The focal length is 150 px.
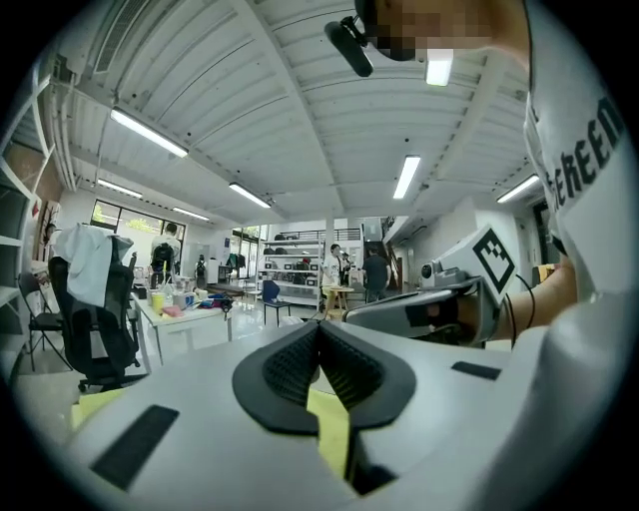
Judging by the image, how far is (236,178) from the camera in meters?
2.701

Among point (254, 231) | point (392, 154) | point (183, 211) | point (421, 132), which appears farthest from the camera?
point (254, 231)

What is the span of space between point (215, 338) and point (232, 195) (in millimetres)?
3211

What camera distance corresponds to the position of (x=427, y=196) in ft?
9.337

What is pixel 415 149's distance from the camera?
6.001ft

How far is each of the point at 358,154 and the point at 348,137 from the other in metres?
0.395

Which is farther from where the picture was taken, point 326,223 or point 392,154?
point 326,223

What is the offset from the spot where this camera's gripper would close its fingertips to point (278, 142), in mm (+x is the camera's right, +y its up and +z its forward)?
(-598, 1671, 1798)

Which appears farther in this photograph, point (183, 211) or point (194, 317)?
point (183, 211)

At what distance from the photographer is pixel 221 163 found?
2.222 meters

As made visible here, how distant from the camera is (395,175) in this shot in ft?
8.424

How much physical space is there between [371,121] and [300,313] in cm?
374.4

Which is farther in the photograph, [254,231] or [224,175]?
[254,231]

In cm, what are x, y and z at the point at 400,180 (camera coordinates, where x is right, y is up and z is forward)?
(131.5, 112.5, 207.6)

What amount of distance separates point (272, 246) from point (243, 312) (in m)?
2.106

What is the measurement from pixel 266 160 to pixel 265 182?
2.370ft

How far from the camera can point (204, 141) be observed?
164.9 cm

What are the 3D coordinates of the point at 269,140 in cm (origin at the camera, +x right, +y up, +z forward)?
(-71.5, 162.8, 185.4)

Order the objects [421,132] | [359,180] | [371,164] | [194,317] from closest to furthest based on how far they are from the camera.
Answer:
[194,317] < [421,132] < [371,164] < [359,180]

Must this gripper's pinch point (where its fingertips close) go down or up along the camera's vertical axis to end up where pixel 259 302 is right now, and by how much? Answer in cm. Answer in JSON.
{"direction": "down", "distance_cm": 142.9}

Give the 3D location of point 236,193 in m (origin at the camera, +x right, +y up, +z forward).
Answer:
(-1.998, 1.418, 3.281)

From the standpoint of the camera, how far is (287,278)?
422.7 centimetres

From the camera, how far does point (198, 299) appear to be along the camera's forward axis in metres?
0.859

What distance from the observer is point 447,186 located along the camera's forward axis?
2509mm

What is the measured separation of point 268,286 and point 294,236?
2.111 m

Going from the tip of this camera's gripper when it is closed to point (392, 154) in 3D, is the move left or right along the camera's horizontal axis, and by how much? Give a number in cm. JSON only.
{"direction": "right", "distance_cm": 120.3}

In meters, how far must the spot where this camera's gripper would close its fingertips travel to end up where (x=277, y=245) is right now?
4.459
